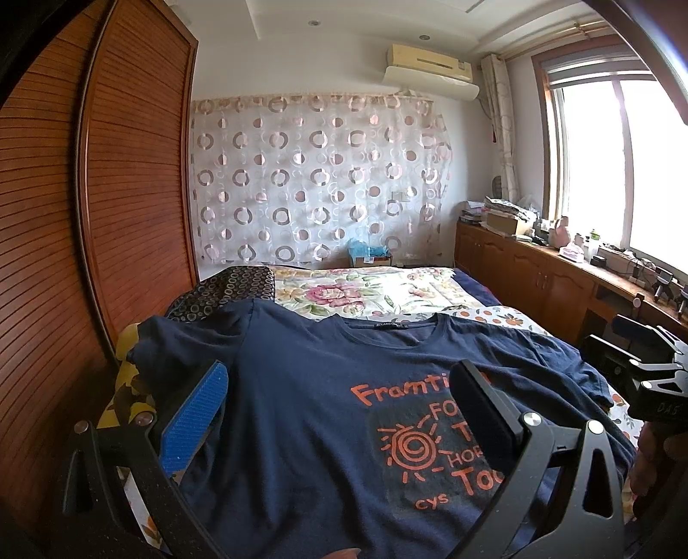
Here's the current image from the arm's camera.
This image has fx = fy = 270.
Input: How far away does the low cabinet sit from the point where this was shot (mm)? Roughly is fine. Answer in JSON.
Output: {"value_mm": 1283}
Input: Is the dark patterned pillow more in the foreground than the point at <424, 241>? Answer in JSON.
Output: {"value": true}
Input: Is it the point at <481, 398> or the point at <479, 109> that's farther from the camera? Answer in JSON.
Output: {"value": "point at <479, 109>"}
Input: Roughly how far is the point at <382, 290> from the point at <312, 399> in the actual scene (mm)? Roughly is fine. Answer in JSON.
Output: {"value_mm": 1008}
